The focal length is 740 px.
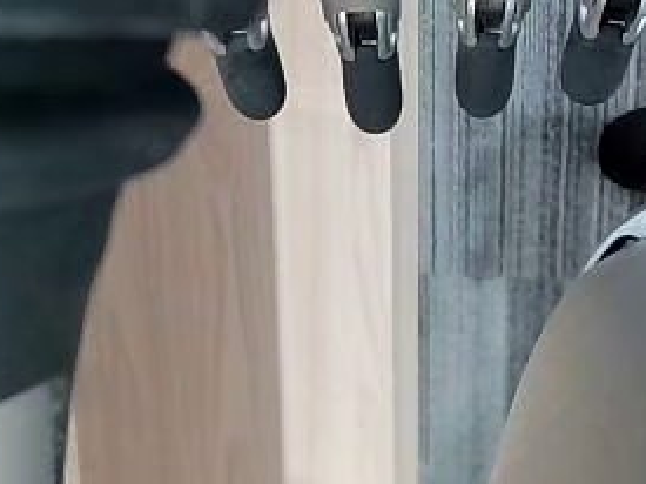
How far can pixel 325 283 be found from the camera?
25.09 inches

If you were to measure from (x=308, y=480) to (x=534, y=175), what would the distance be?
33.7 centimetres

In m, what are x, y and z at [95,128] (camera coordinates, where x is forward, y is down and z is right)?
(0.055, -0.008, -0.017)

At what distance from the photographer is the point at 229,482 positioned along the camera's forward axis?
2.287ft

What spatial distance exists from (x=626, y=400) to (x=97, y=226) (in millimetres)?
85

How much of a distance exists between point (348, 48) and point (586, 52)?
5.6 centimetres

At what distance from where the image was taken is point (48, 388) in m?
0.064

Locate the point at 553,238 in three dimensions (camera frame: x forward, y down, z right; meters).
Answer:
(0.624, -0.003, 0.195)

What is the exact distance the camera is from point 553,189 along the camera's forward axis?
2.032 feet

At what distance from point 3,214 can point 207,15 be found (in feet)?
0.075

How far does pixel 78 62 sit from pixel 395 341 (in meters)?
0.589

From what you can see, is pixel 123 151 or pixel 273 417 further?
pixel 273 417

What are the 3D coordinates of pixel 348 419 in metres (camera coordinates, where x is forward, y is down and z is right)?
(0.644, 0.157, 0.022)

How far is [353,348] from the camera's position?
25.04 inches

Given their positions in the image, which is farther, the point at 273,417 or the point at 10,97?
the point at 273,417

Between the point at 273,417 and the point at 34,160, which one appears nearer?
the point at 34,160

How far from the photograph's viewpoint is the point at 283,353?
660 millimetres

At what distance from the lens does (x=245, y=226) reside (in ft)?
2.165

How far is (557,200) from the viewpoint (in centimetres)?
61.9

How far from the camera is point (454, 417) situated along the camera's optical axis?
676mm

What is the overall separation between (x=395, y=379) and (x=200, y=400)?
0.194 m
